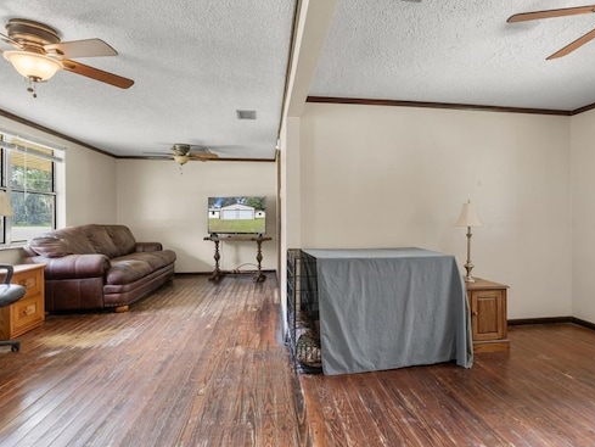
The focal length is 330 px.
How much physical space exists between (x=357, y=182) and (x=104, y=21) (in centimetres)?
231

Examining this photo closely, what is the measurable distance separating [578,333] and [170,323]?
4401 millimetres

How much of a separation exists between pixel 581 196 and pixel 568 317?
54.8 inches

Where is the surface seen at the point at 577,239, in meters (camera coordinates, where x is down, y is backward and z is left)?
(0.18, -3.50, -3.19)

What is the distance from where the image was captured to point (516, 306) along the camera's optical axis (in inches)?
140

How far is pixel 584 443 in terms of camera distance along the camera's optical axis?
1.64 m

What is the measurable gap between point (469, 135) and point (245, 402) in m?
3.30

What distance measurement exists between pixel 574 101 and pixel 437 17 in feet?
8.08

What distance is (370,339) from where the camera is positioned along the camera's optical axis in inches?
102

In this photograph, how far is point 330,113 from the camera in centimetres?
333

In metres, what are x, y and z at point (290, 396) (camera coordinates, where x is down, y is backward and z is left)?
(1.15, -2.24, 0.04)

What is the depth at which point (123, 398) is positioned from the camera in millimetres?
2313

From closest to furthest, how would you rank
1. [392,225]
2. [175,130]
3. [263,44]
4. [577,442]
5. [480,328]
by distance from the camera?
[577,442], [263,44], [480,328], [392,225], [175,130]

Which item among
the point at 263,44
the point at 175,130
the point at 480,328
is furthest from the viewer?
the point at 175,130

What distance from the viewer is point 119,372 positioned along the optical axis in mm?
2712

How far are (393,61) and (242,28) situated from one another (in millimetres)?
1164

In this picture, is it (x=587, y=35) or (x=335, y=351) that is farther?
(x=335, y=351)

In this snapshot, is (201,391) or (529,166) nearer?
(201,391)

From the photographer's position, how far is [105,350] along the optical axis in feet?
10.4

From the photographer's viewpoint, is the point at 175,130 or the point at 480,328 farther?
the point at 175,130

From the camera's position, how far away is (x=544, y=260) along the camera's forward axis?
11.7 ft

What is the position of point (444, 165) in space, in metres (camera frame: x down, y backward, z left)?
(-0.63, -3.44, -1.60)

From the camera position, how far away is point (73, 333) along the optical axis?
3.69 metres
